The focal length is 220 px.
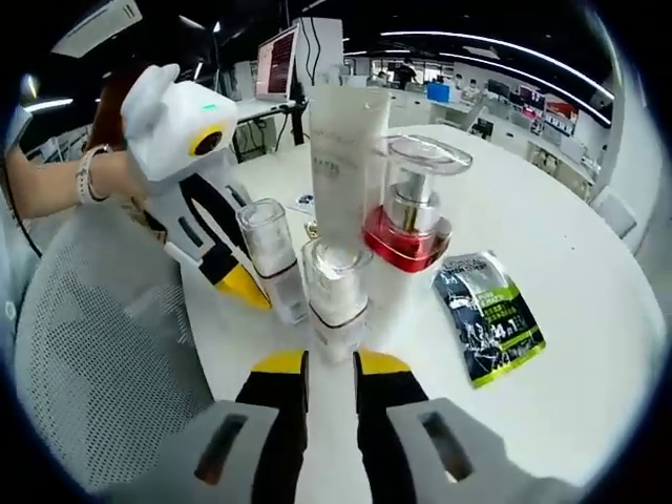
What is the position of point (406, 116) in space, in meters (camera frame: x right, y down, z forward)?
(0.893, -1.667, 2.229)

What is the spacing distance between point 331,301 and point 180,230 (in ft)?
0.382

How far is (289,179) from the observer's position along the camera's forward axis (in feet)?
1.392

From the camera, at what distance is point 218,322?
0.663ft

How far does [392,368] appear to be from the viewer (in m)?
0.084

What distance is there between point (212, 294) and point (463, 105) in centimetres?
325.3

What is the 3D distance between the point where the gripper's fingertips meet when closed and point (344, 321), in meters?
0.021

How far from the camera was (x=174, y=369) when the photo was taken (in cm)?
15.6

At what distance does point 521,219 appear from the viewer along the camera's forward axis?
313 mm

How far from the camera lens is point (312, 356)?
0.588ft

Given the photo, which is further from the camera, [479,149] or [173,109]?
[479,149]

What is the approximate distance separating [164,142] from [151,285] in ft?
0.703

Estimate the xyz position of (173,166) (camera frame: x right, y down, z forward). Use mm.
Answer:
(-99, -53, 103)

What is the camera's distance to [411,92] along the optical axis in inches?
99.06

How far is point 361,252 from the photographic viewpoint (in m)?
0.102

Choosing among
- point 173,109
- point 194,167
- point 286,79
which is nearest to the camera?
point 173,109

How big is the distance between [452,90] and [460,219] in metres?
2.999

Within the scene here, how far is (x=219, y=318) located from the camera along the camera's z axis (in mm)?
206

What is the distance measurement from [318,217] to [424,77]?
5540mm

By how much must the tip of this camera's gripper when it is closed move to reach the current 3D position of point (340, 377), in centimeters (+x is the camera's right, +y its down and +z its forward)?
(-0.5, 5.0, 3.7)

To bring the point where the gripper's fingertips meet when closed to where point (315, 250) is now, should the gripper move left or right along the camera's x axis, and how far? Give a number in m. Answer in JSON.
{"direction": "left", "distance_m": 0.020}

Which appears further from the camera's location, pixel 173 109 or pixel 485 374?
pixel 485 374

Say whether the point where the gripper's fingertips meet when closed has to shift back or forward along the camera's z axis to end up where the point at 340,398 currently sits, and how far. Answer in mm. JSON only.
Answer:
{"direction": "forward", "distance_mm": 24}

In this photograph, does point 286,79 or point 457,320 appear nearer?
point 457,320

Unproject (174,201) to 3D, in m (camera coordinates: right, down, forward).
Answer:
(-0.115, -0.037, 0.127)

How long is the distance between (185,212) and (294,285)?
0.098m

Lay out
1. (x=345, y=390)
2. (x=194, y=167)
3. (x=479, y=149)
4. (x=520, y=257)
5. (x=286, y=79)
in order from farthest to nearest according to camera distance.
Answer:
(x=479, y=149) > (x=286, y=79) > (x=520, y=257) > (x=345, y=390) > (x=194, y=167)
